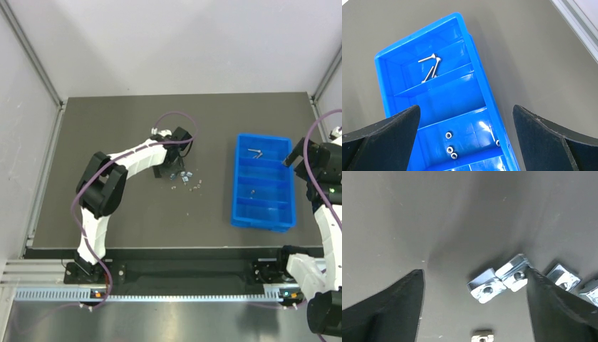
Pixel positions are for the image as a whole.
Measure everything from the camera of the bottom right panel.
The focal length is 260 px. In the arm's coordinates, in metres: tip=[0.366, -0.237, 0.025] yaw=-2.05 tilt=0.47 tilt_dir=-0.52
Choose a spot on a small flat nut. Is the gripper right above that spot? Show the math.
Small flat nut: pixel (482, 337)
Going straight down, the gripper lands at: (473, 267)
Offset right in the image ≈ 0.005 m
Offset up in the image ≈ -0.054 m
Image right, in the arm's axes = (cos(yaw), sin(yaw)) = (cos(-2.05), sin(-2.05)) = (-0.461, -0.887)
Image up, in the arm's axes = (-sin(yaw), cos(yaw)) = (0.887, -0.461)
Move = offset right × image right + offset up × image up = 0.005 × (-0.461, -0.887) + (-0.054) × (0.887, -0.461) = (-0.050, 0.020) m
Target = tip + move = (0.366, -0.237) + (-0.050, 0.020) = (0.316, -0.217) m
Length of the move = √((-0.050)² + 0.020²) = 0.054 m
Lined up (within 0.02 m)? 0.054 ≥ 0.02, so no
